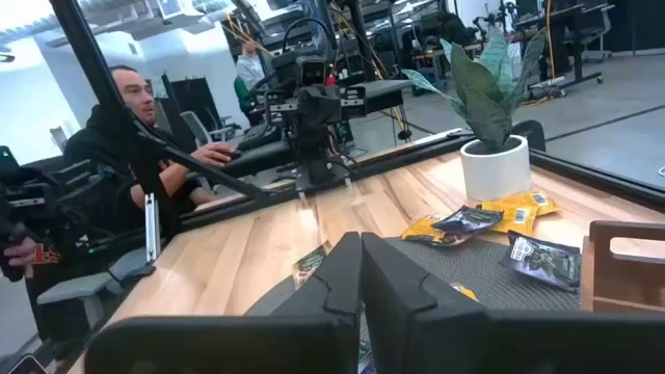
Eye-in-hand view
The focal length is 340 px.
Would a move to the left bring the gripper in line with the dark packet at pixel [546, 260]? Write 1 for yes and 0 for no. 0
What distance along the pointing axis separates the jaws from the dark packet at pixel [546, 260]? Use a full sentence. Only counting the approach direction, the dark packet at pixel [546, 260] is forward of the fingertip plane by 7.6 in.
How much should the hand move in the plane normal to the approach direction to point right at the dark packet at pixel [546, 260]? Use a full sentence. To center the dark packet at pixel [546, 260] on the tool axis, the gripper moves 8.1 in right and 5.0 in down.
